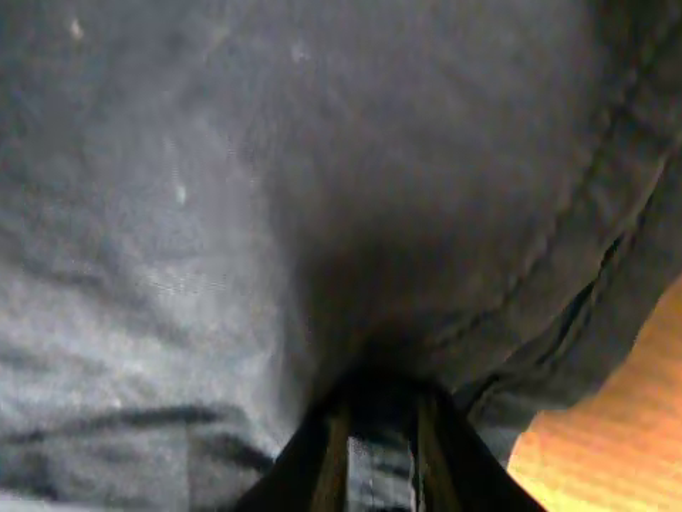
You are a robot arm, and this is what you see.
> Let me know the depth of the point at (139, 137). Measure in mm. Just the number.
105
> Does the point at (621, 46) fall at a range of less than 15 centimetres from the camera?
yes
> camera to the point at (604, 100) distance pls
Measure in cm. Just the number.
8.1
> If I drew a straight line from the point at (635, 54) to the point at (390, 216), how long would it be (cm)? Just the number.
5.4
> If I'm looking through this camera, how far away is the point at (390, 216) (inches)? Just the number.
3.8
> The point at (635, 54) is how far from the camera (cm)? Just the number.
7.7
